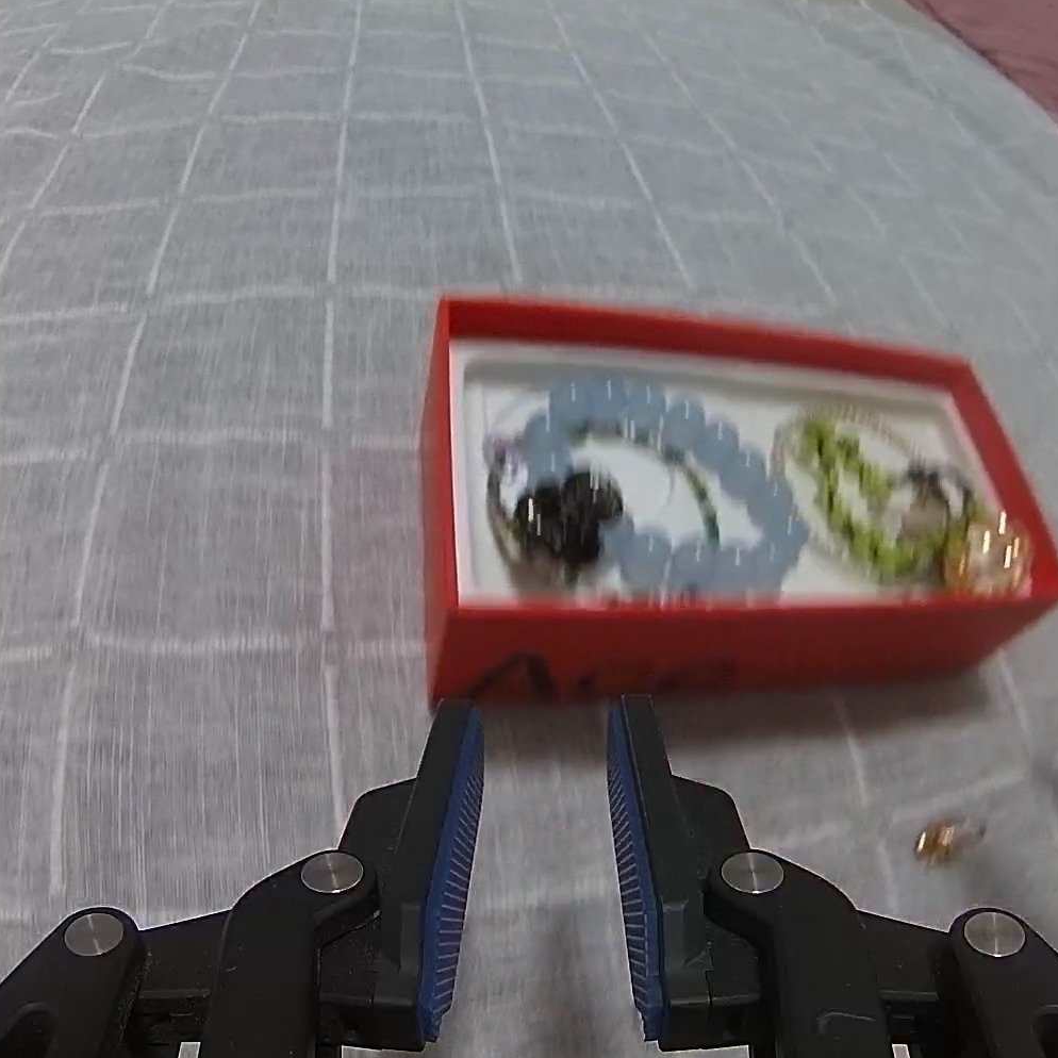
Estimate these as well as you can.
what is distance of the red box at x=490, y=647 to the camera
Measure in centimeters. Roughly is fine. Looks like 16 centimeters.
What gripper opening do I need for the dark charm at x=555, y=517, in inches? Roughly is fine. 1 inch or so.
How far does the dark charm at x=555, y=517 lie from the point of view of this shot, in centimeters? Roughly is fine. About 19 centimeters from the camera.
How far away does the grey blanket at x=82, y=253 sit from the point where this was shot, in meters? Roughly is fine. About 0.25 meters.
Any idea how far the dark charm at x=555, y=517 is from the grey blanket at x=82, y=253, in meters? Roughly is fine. 0.22 meters
